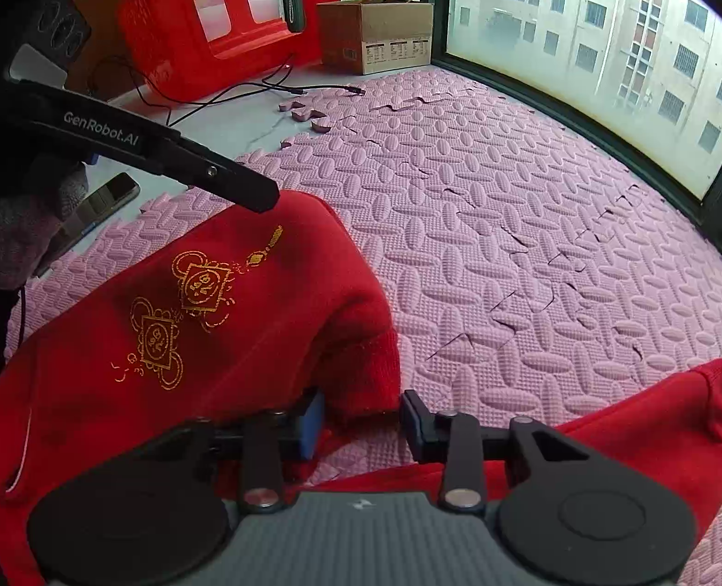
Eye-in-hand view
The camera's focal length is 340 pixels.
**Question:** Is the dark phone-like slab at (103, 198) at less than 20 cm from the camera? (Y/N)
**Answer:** N.

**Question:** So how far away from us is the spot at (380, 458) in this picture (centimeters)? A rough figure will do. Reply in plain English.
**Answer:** From where the picture was taken, the spot at (380, 458) is about 15 cm away.

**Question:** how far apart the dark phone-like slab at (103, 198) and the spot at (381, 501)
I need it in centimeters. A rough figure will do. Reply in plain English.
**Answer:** From the dark phone-like slab at (103, 198) to the spot at (381, 501) it is 43 cm.

